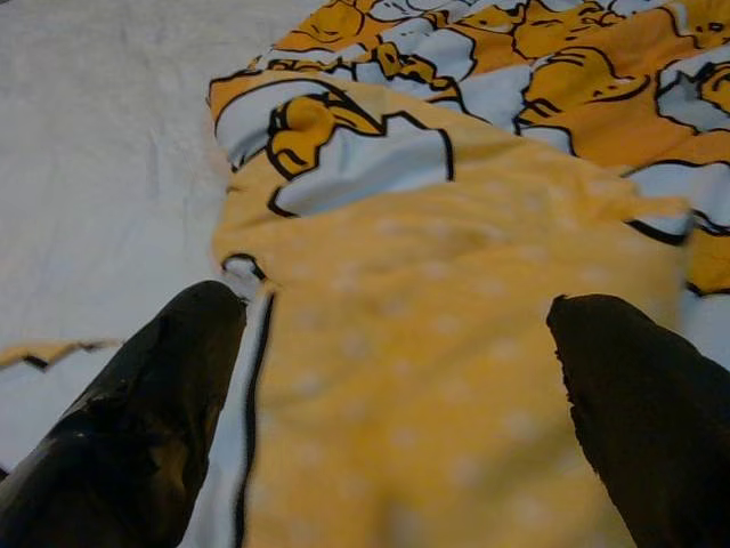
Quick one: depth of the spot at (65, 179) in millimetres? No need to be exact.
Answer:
approximately 435 millimetres
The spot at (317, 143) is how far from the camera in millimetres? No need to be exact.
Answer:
approximately 343 millimetres
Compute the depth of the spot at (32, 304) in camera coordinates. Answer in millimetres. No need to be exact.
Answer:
approximately 324 millimetres
